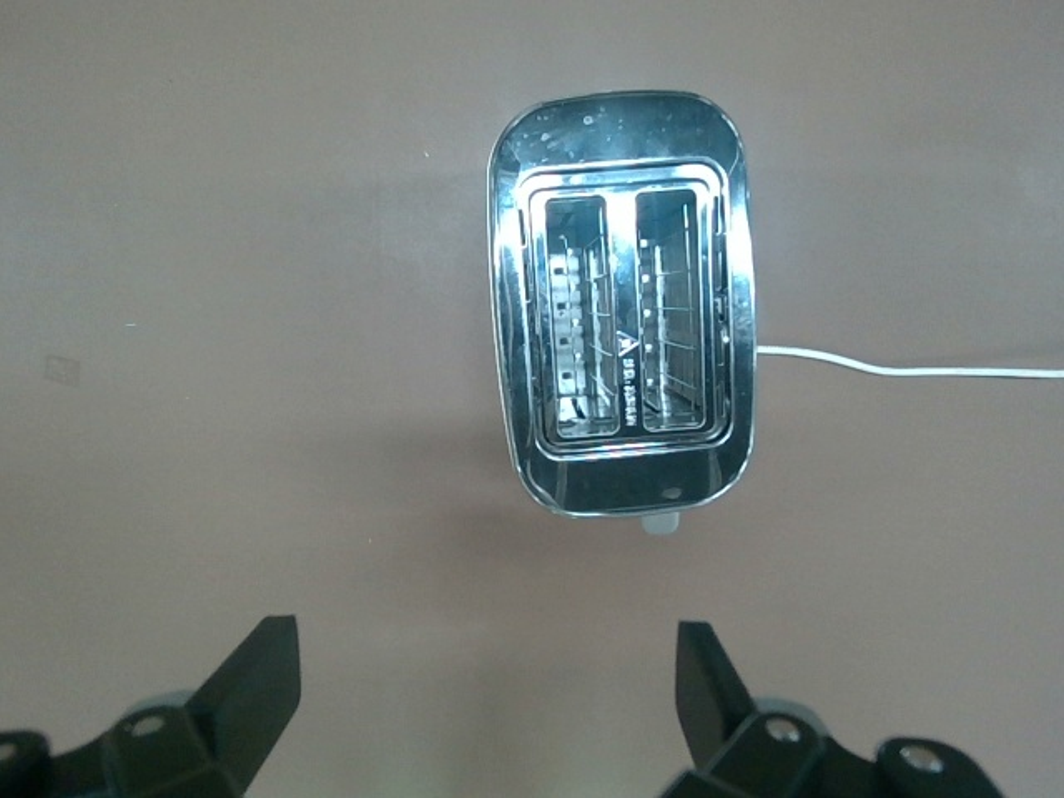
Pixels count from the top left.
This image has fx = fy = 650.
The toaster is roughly 15.4 cm across.
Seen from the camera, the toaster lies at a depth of 37.5 cm.
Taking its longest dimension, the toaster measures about 24.5 cm.
